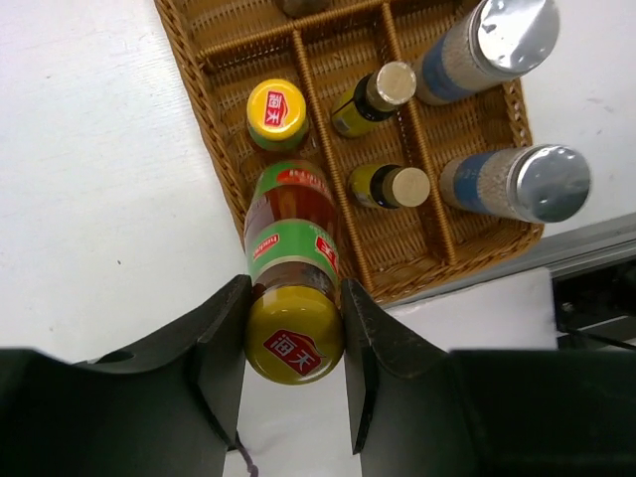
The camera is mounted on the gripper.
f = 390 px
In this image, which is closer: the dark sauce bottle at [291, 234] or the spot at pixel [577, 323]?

I'd say the dark sauce bottle at [291, 234].

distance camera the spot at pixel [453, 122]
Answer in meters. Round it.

Maybe 0.42 m.

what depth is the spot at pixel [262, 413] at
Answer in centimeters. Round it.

Close to 46 cm.

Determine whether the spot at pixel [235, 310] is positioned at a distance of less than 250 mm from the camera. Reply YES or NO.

YES.

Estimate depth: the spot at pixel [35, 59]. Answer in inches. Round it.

Roughly 15 in.

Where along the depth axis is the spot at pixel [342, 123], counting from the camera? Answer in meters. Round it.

Close to 0.36 m.

